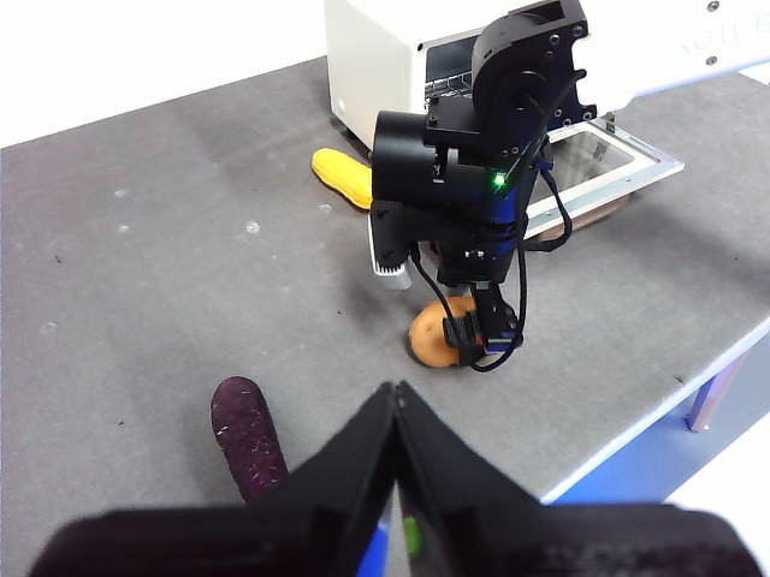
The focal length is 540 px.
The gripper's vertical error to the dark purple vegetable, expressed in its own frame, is 183 mm down.
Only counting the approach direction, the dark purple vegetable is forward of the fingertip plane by 252 mm.
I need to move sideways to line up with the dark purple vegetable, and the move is 115 mm to the left.
